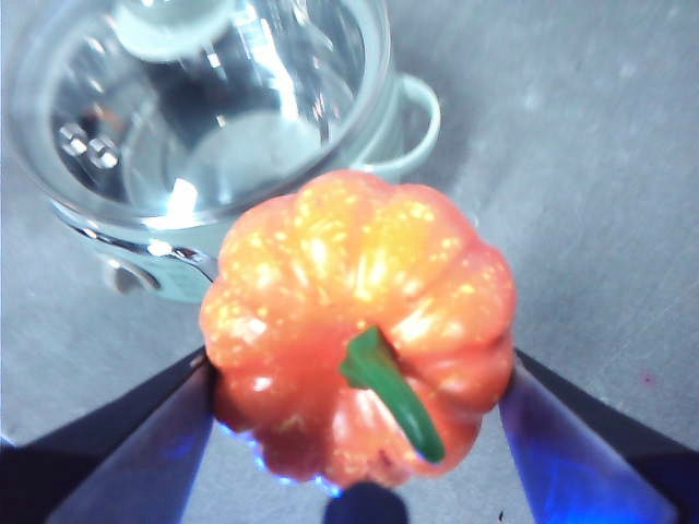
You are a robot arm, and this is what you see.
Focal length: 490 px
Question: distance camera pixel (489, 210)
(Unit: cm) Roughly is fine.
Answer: 40 cm from the camera.

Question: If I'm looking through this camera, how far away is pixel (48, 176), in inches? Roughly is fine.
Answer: 11 in.

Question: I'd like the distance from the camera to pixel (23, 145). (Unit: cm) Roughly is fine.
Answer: 30 cm from the camera.

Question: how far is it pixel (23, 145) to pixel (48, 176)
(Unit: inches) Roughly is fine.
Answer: They're about 1 in apart.

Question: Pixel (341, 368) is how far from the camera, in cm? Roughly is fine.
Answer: 10 cm, roughly.

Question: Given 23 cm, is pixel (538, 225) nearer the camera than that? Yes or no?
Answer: no

